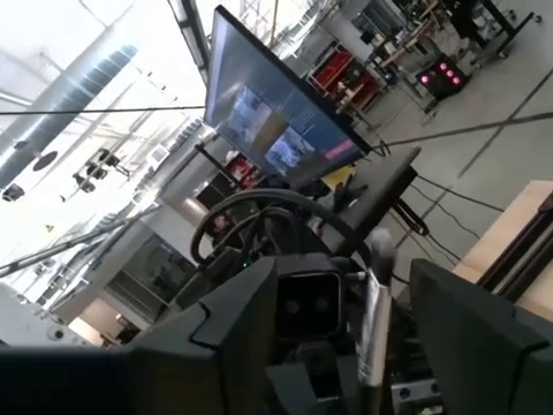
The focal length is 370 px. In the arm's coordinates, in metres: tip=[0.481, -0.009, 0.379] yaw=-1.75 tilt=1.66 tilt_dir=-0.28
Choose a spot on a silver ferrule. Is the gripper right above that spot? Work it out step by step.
Silver ferrule: pixel (372, 311)
Spot straight below the gripper: (371, 297)
Offset right in the image ≈ -0.003 m
Offset up in the image ≈ -0.001 m
Image right, in the arm's axes = (cos(yaw), sin(yaw)) = (cos(-1.75), sin(-1.75)) = (-0.178, -0.984)
Image up, in the arm's axes = (-sin(yaw), cos(yaw)) = (0.984, -0.178)
Move = offset right × image right + offset up × image up = -0.003 × (-0.178, -0.984) + (-0.001) × (0.984, -0.178) = (0.000, 0.003) m
Goal = tip + move = (0.481, -0.009) + (0.000, 0.003) = (0.481, -0.006) m
Distance to move = √(0.000² + 0.003²) = 0.003 m
Lined up (within 0.02 m)? 0.003 < 0.02, so yes
